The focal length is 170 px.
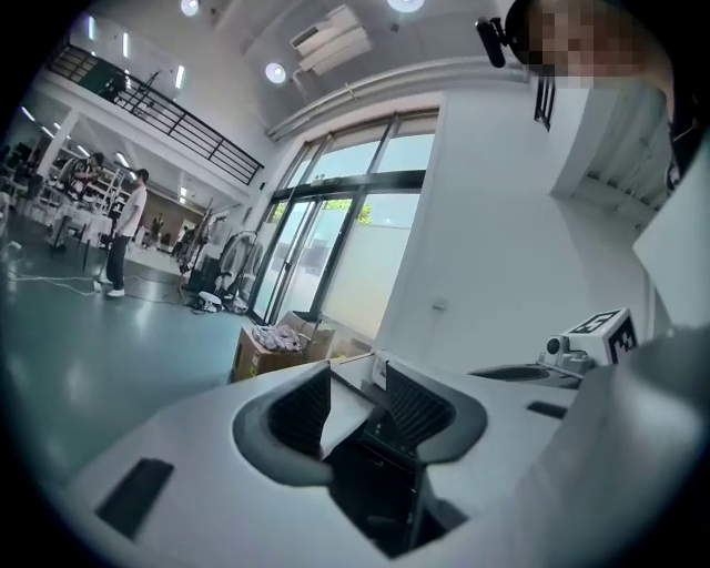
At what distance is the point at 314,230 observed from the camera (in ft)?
8.014

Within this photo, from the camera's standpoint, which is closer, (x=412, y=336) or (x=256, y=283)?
(x=412, y=336)

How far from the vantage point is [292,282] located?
2.366m

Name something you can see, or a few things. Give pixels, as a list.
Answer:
- drawer [346, 413]

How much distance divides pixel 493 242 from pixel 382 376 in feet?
3.927

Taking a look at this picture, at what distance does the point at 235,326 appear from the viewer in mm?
2055

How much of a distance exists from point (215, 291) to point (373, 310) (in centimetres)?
281.8

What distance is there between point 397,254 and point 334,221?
1.109 m

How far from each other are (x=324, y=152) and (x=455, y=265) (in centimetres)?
369.8

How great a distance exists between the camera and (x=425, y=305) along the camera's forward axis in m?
1.141

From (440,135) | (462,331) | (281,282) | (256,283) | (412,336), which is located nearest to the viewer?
(462,331)

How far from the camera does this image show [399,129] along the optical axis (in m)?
2.269

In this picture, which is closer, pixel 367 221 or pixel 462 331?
pixel 462 331

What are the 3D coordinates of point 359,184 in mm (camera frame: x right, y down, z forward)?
(40, -1336, 2127)

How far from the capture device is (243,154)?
11.001 ft

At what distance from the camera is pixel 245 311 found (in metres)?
2.618

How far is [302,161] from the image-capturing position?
3555 millimetres

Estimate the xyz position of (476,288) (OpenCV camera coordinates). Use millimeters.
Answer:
(814, 54, 1001)
